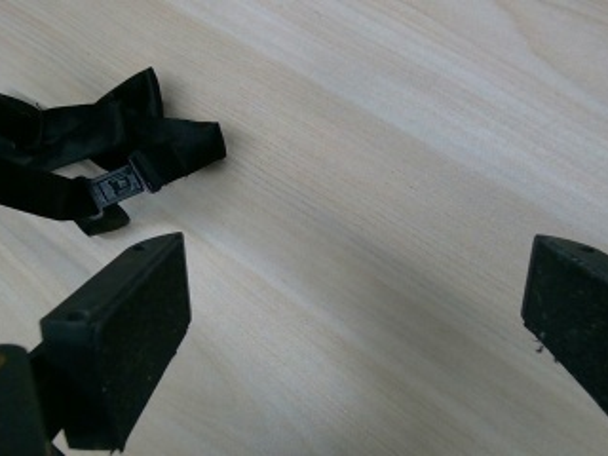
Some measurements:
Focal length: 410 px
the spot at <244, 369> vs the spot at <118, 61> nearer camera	the spot at <244, 369>
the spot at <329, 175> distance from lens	16.6 cm
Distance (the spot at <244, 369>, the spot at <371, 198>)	8.3 cm
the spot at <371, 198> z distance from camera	16.1 cm
